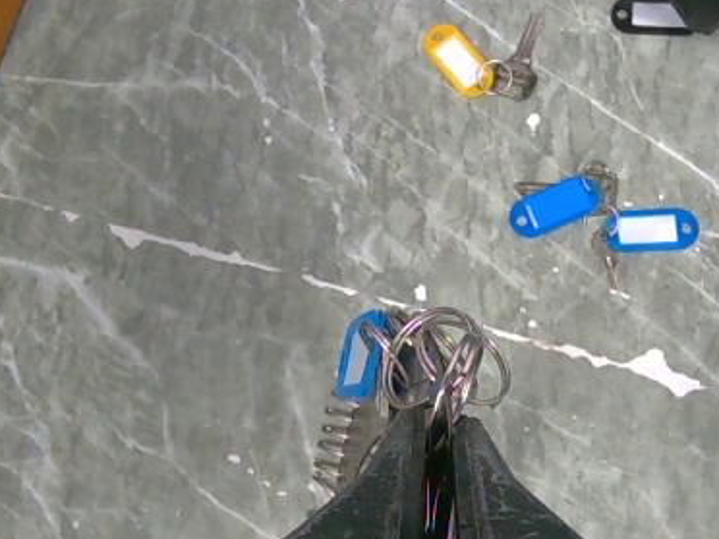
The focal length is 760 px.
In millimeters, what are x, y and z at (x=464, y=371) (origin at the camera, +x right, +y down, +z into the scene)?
(21, 21, 151)

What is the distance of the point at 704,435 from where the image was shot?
354mm

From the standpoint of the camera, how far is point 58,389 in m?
0.420

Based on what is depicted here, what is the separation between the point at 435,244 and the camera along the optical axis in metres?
0.403

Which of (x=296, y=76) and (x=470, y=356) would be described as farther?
(x=296, y=76)

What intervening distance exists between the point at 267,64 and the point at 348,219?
0.103 metres

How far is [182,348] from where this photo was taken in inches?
16.28

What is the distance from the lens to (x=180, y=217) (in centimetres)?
43.2

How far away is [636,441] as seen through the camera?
1.180 ft

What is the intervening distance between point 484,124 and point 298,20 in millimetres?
124

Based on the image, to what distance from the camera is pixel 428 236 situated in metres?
0.404

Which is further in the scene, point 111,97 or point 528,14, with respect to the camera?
point 111,97

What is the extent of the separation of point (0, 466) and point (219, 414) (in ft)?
0.397

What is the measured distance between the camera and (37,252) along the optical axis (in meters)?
0.442

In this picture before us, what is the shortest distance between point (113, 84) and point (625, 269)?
0.305 meters

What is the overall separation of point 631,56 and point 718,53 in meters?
0.047

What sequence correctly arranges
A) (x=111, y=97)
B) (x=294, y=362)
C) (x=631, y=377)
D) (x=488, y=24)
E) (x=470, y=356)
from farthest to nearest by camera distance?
(x=111, y=97)
(x=488, y=24)
(x=294, y=362)
(x=631, y=377)
(x=470, y=356)

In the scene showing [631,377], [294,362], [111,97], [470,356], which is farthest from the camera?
[111,97]

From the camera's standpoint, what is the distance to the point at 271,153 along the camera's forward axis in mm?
432

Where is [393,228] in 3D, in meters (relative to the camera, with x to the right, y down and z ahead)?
(0.019, -0.021, 0.409)

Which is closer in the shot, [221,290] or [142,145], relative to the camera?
[221,290]

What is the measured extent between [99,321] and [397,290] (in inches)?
6.39

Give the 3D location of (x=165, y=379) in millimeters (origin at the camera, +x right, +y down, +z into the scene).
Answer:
(-102, 59, 411)
